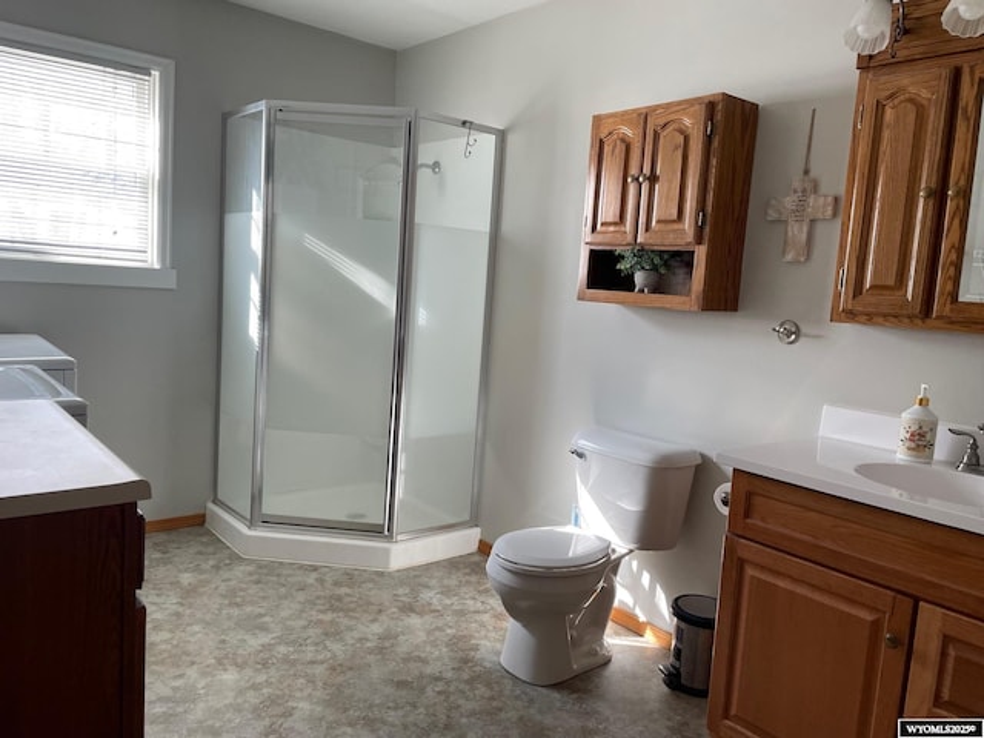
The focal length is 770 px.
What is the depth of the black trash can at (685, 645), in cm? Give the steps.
Edge pixels: (692, 593), (682, 693)
Actual size ≈ 32.3 cm
Size in the image = √((692 − 682)² + (693 − 593)²) = 100 px
Distance from the camera = focal length × actual size / size in the image = 770 × 32.3 / 100 = 248.7 cm
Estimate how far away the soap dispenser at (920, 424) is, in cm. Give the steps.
Edge pixels: (925, 384), (914, 462)
Actual size ≈ 20.8 cm
Size in the image = √((925 − 914)² + (462 − 384)²) = 79 px
Distance from the camera = focal length × actual size / size in the image = 770 × 20.8 / 79 = 202.7 cm
